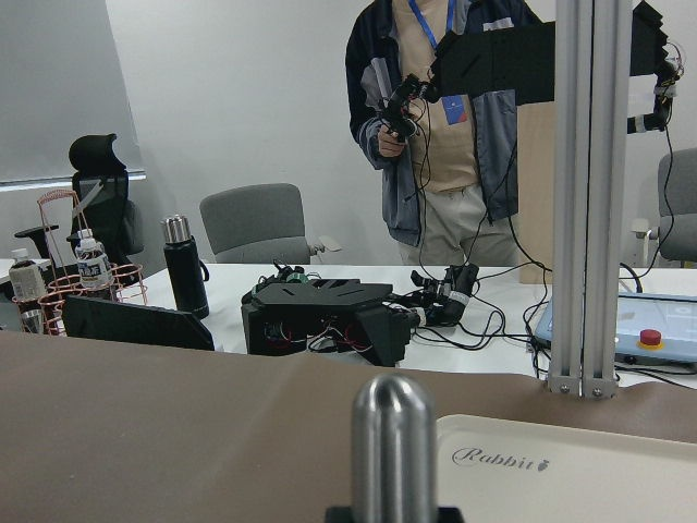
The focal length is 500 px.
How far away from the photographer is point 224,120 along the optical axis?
2.76 m

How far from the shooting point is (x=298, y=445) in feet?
1.76

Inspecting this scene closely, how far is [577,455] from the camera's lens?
469mm

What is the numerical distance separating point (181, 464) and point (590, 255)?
0.47m

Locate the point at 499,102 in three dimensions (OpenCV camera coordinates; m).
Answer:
(0.441, -0.463, 1.486)

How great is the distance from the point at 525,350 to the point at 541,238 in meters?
0.34

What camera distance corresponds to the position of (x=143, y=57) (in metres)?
2.81

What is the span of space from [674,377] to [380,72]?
111.6cm

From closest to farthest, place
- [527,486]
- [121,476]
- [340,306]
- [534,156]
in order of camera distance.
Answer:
[527,486]
[121,476]
[340,306]
[534,156]

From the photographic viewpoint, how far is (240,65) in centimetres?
263.5

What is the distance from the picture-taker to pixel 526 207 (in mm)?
1126

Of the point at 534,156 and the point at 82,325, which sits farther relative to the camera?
the point at 534,156

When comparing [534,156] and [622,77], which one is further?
[534,156]

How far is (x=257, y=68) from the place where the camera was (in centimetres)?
260.4

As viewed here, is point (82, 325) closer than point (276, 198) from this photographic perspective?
Yes

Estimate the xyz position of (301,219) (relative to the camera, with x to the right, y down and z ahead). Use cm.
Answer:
(-22.2, -18.4, 229.6)

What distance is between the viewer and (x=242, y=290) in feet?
4.34

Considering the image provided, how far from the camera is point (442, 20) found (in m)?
1.42

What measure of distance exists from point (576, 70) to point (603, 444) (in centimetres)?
34.9

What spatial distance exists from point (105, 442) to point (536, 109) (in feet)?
3.17

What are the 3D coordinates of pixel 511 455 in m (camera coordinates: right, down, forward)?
(0.154, 0.187, 0.480)

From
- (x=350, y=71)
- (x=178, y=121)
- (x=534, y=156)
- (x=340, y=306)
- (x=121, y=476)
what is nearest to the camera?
(x=121, y=476)

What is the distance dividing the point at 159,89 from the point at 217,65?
41.5 centimetres
